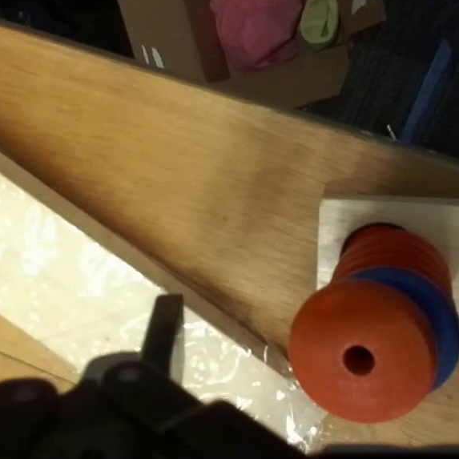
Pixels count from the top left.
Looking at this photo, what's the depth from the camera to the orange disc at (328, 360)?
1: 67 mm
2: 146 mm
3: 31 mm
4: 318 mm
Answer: 2
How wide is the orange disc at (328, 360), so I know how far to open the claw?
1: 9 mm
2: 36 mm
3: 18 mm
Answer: 2
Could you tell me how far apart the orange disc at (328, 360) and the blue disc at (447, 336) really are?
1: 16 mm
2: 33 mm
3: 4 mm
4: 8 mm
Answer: 2
